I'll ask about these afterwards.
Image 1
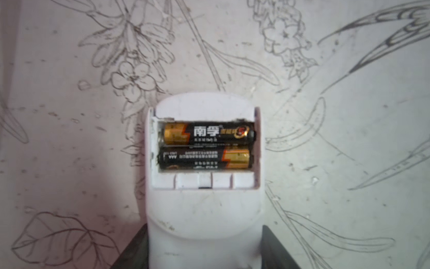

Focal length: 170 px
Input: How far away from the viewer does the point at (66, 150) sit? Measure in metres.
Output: 0.091 m
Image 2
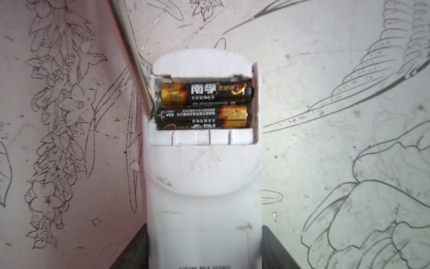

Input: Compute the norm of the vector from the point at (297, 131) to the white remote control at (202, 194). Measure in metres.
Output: 0.062 m
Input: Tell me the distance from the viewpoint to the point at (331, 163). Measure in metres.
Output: 0.100 m
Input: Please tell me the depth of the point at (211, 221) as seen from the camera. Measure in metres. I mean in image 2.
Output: 0.079 m
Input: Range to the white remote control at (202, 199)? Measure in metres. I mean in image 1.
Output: 0.078 m
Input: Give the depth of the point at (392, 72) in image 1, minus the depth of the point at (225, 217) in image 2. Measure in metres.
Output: 0.025 m
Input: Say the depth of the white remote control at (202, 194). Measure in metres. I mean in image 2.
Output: 0.078 m
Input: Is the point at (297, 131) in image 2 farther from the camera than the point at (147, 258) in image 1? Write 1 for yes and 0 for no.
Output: 1
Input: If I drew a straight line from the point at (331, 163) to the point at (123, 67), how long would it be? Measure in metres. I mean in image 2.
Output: 0.126 m
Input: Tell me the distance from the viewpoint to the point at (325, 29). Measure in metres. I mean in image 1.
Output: 0.101 m
